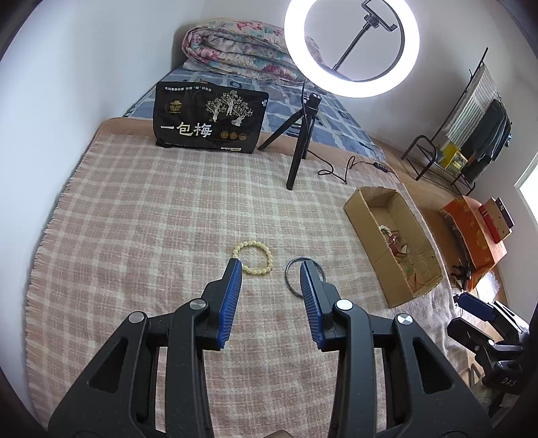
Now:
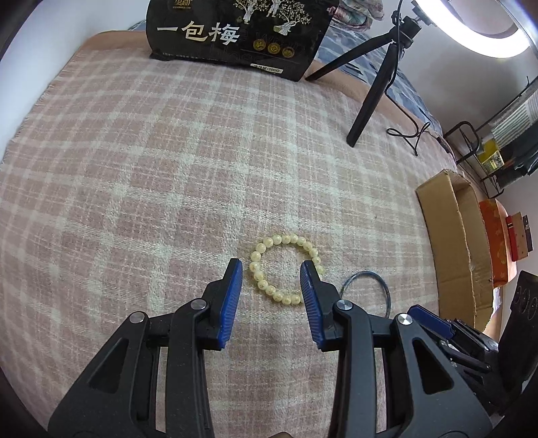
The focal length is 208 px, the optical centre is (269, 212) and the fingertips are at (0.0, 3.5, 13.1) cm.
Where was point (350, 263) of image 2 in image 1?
[290, 253]
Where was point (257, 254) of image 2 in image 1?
[236, 251]
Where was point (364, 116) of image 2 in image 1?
[293, 170]
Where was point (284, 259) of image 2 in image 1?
[250, 253]
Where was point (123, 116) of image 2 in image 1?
[153, 187]
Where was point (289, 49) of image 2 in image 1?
[242, 135]
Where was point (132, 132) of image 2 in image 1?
[161, 196]
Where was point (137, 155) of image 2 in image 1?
[167, 209]
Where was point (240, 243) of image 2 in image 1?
[227, 246]
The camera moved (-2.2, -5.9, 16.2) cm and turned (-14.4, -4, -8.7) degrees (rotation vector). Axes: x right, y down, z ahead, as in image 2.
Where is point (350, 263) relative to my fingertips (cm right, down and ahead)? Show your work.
Same point in image 1: (290, 253)
Lens distortion: small
Corrected for the turn = (290, 253) rotated by (14.4, 4, 8.7) degrees = (302, 204)
Disparity in y = 204 - 263 = -59 px
Pixels from centre = 204 - 212 = -8 px
Depth = (focal length * move down - pixels from centre * move ahead) / disparity = (208 * (-5.9) - (-8) * 16.2) / (-59) = (-1227.2 - (-129.6)) / (-59) = -1097.6 / (-59) = 18.6 cm
Right of the camera: about 7.8 cm
Down from the camera: about 4.9 cm
Offset = (right, down, depth) - fingertips = (7.8, 4.9, 18.6) - (0.0, 3.5, 13.1) = (7.8, 1.4, 5.5) cm
Would closing now pinch that exact spot? no
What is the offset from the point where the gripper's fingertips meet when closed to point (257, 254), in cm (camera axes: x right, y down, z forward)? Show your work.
Same point in image 1: (236, 251)
Lens distortion: small
Corrected for the turn = (236, 251) rotated by (14.4, 4, 8.7) degrees = (250, 194)
Disparity in y = 194 - 254 = -60 px
Pixels from centre = 194 - 212 = -18 px
Depth = (focal length * move down - pixels from centre * move ahead) / disparity = (208 * (-5.9) - (-18) * 16.2) / (-60) = (-1227.2 - (-291.6)) / (-60) = -935.6 / (-60) = 15.6 cm
Right of the camera = (x - centre x) * depth / focal length = (257 - 269) * 15.6 / 208 = -0.9 cm
Down from the camera = (y - centre y) * depth / focal length = (254 - 212) * 15.6 / 208 = 3.1 cm
Offset = (right, down, depth) - fingertips = (-0.9, 3.1, 15.6) - (0.0, 3.5, 13.1) = (-0.9, -0.4, 2.5) cm
Would closing now pinch that exact spot? no
